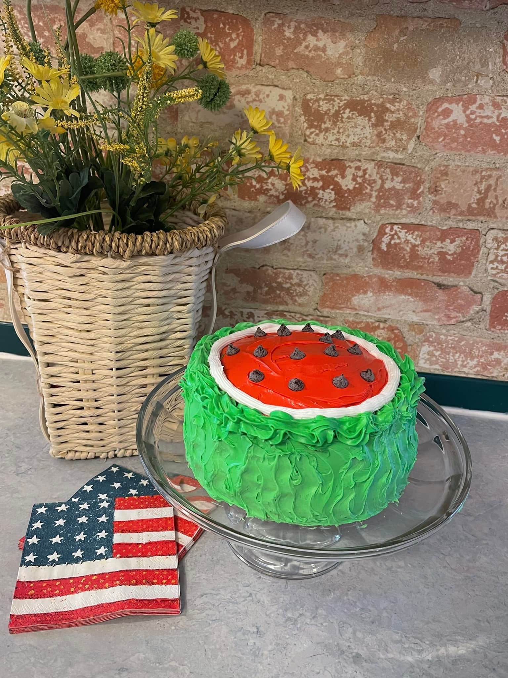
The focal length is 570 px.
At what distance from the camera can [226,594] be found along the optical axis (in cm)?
79

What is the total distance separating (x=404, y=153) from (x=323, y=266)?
26cm

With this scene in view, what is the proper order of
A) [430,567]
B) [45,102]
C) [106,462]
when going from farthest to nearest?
1. [106,462]
2. [430,567]
3. [45,102]

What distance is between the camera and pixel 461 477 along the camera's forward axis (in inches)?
30.0

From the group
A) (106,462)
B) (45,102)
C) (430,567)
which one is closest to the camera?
(45,102)

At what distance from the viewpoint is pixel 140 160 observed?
73 cm

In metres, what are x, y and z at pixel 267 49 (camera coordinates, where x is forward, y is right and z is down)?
(0.99, 0.02, -0.51)

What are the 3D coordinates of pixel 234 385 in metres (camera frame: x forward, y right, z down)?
(0.70, -0.02, 0.06)

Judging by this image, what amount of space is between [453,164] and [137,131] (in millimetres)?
593

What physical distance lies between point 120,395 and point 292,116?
58 centimetres

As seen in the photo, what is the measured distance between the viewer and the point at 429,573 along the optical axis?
844 mm

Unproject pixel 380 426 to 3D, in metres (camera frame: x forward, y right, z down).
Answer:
(0.66, 0.15, 0.10)

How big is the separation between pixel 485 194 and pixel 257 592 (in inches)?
31.0

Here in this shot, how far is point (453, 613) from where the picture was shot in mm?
782

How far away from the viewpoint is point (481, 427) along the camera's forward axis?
1.18 meters

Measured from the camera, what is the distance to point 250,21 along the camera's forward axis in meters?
0.98

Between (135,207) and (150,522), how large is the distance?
1.57ft

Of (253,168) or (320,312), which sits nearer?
(253,168)

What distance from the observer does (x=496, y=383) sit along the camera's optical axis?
1.19 m

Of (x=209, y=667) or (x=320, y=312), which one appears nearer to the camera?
(x=209, y=667)

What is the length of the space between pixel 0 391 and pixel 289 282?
641 mm

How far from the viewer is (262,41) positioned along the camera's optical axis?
99 centimetres

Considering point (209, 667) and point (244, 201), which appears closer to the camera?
point (209, 667)
